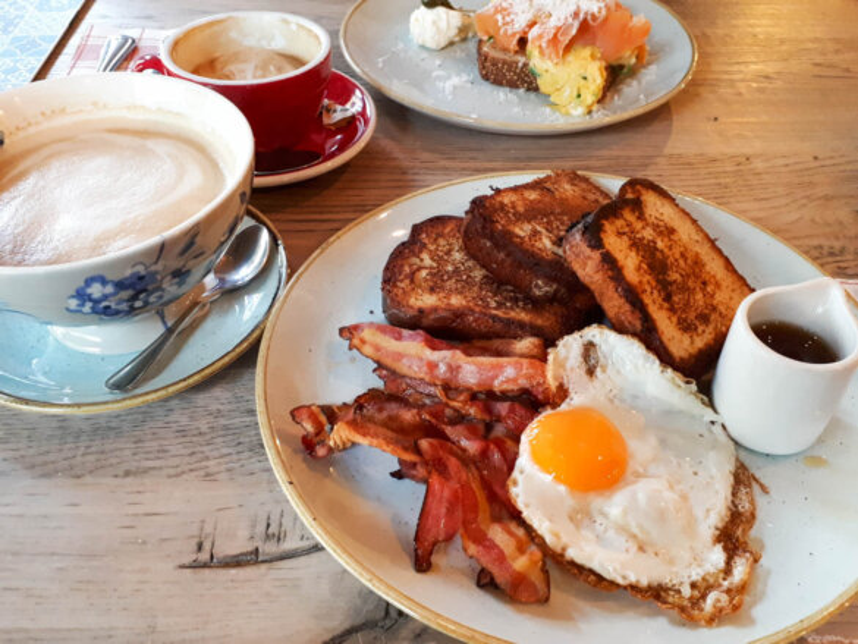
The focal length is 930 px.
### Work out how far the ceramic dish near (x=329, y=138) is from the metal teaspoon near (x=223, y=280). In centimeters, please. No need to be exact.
about 15 cm

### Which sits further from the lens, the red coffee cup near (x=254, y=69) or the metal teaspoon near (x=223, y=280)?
the red coffee cup

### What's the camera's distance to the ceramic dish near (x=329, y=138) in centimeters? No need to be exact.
about 55 cm

